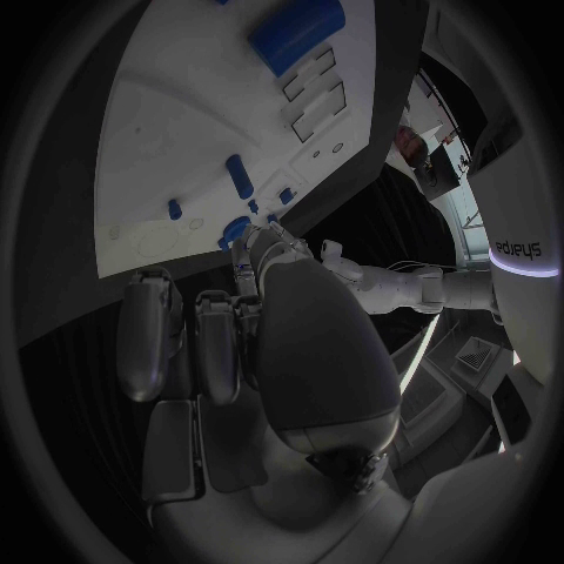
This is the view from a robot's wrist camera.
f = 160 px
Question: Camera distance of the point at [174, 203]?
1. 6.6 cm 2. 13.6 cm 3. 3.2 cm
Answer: 2. 13.6 cm

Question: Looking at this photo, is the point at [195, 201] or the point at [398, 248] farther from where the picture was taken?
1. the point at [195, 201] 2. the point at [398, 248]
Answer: 2. the point at [398, 248]

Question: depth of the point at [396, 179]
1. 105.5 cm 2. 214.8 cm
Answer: 1. 105.5 cm

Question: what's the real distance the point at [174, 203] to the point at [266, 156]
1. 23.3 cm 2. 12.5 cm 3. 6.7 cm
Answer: 2. 12.5 cm

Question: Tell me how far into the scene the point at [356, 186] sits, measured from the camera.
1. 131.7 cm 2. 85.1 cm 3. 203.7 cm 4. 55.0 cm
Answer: 4. 55.0 cm

